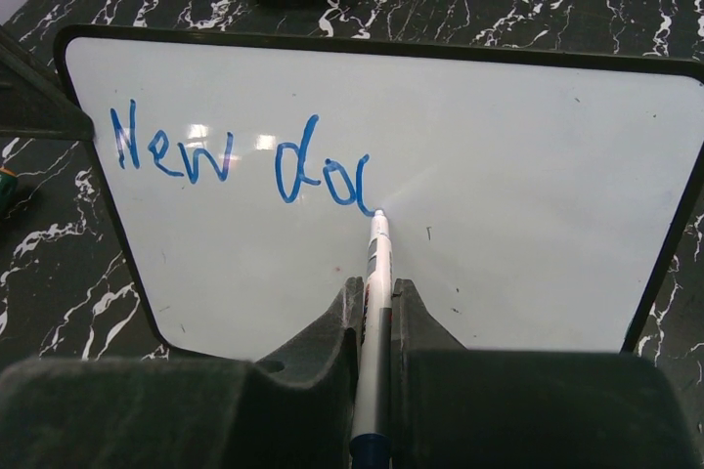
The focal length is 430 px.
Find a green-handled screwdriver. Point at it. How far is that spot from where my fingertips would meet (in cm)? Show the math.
Where the fingertips would meet: pixel (381, 289), depth ≈ 14.9 cm
Green-handled screwdriver: pixel (1, 176), depth ≈ 38.3 cm
Forward = object depth − fingertip depth = 38.3 − 14.9 = 23.4 cm
Right of the fingertips ≈ -36.0 cm
Down from the fingertips ≈ -7.5 cm
Total distance = √(forward² + right² + down²) = √(23.4² + (-36.0)² + (-7.5)²) = 43.6 cm
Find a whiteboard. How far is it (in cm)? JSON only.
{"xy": [522, 151], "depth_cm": 17.9}
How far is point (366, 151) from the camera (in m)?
0.193
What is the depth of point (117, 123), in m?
0.214
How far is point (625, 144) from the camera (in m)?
0.169
